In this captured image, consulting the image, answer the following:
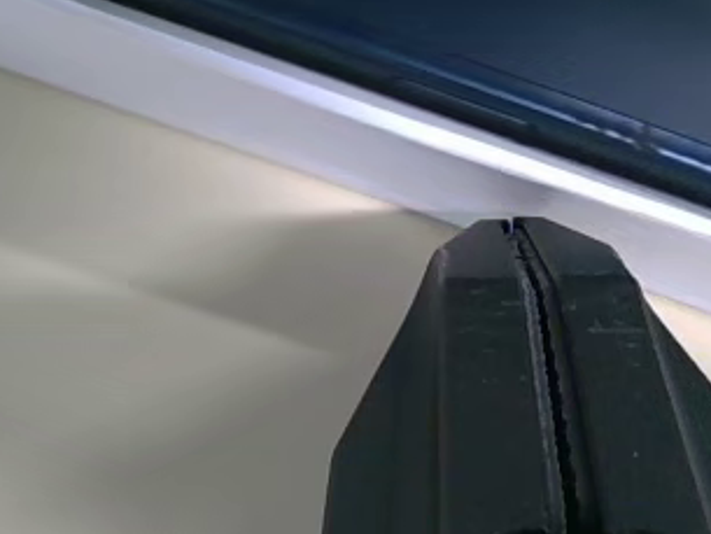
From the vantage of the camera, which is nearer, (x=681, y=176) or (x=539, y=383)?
(x=539, y=383)

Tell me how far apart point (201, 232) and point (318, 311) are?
0.016 m

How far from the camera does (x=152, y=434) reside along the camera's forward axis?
0.324 ft

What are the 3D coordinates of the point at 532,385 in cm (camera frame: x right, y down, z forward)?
(1.3, 0.8, 6.6)

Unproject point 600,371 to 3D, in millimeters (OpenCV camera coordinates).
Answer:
(18, 8, 66)

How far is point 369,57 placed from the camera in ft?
0.307

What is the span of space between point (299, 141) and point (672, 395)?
0.052 metres

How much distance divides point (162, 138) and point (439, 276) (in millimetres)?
47

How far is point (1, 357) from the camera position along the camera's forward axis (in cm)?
9.9

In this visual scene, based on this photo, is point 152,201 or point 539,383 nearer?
point 539,383

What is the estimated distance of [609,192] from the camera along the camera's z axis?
0.299 feet

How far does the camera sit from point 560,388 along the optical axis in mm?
67

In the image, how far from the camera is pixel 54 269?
0.103m

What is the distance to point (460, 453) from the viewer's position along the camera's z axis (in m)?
0.061

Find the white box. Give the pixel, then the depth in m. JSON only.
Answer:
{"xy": [383, 138], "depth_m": 0.095}

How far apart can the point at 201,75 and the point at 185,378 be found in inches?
1.27

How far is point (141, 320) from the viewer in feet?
0.337
